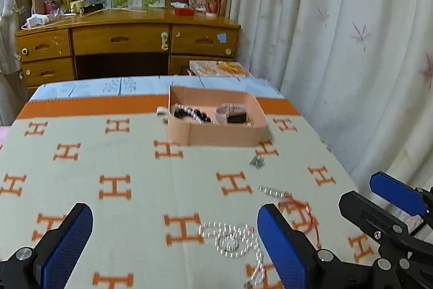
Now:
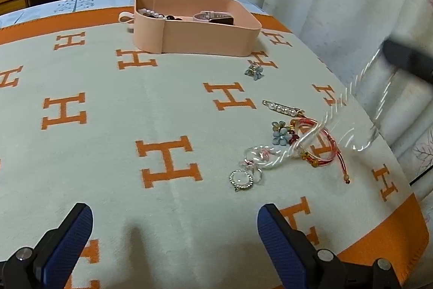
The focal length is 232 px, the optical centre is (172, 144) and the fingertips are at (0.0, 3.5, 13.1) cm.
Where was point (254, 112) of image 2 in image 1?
[250, 197]
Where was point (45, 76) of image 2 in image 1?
[99, 155]
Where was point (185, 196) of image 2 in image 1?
[192, 253]
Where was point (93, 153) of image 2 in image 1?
[135, 220]
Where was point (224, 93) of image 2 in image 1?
[230, 181]
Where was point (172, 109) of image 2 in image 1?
[190, 193]
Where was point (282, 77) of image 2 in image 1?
[280, 164]
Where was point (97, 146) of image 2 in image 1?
[137, 215]
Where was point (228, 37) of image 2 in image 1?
[239, 134]
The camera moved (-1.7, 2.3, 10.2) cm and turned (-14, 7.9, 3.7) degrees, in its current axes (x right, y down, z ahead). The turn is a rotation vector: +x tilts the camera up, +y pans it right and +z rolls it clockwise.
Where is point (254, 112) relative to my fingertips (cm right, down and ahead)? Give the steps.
In image 1: (250, 197)
Lens distortion: small
Without the rotation = (250, 197) rotated by (14, -7.9, -3.7) degrees = (216, 135)
Parallax in x = 216 - 254 = -38 px
Pixels from centre = 216 - 172 = 44 px
Depth = (focal length * move right - pixels from centre * move ahead) / parallax = (232 * (-1.7) - 44 * 10.2) / (-38) = (-394.4 - 448.8) / (-38) = -843.2 / (-38) = 22.2 cm
Right of the camera: about 8.2 cm
Down from the camera: about -3.2 cm
Offset = (right, down, depth) - fingertips = (8.2, -3.2, 22.2) - (0.0, 3.5, 13.1) = (8.2, -6.7, 9.1) cm
Between the fingers? no
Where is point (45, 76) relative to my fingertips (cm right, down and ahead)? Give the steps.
In image 1: (99, 155)
Lens distortion: too large to triangulate
Estimated depth: about 23.6 cm
Right of the camera: about -15.1 cm
Down from the camera: about -8.1 cm
Offset = (right, down, depth) - fingertips = (-15.1, -8.1, 23.6) - (0.0, 3.5, 13.1) = (-15.1, -11.6, 10.5) cm
Between the fingers? no
